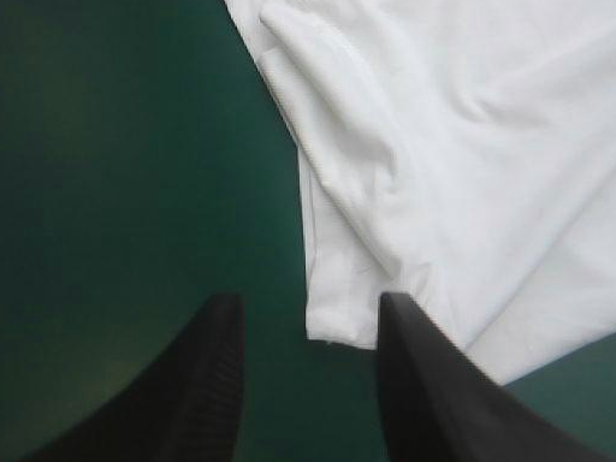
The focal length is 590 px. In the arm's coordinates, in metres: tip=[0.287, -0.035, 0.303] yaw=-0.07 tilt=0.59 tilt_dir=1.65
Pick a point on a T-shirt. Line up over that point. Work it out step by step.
T-shirt: pixel (505, 124)
Where the gripper would land: (352, 319)
Offset right in the picture ≈ 0.093 m
Offset up in the picture ≈ 0.107 m
Picture right, in the arm's axes = (cos(yaw), sin(yaw)) = (cos(-0.07), sin(-0.07)) = (0.998, -0.070)
Picture up, in the arm's axes = (-sin(yaw), cos(yaw)) = (0.070, 0.998)
Move = offset right × picture right + offset up × picture up = 0.093 × (0.998, -0.070) + 0.107 × (0.070, 0.998) = (0.100, 0.100) m
New position = tip + move = (0.287, -0.035) + (0.100, 0.100) = (0.387, 0.065) m
Length of the move = √(0.100² + 0.100²) = 0.141 m
Already lined up (within 0.02 m)? 0.141 ≥ 0.02, so no
